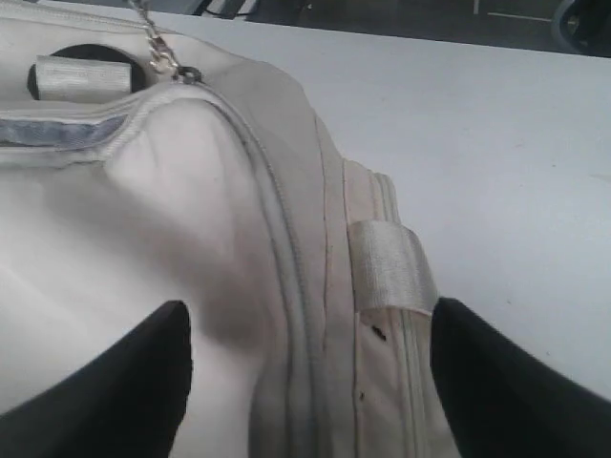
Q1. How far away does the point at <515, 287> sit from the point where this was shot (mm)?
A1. I'd say 346 millimeters.

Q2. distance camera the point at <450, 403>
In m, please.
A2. It's about 0.110 meters away.

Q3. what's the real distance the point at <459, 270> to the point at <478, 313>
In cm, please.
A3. Around 3.6 centimeters, point to point.

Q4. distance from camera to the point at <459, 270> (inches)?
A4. Depth: 14.0 inches.

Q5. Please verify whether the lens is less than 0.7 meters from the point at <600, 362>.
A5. Yes.

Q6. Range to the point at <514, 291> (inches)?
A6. Looks like 13.5 inches.

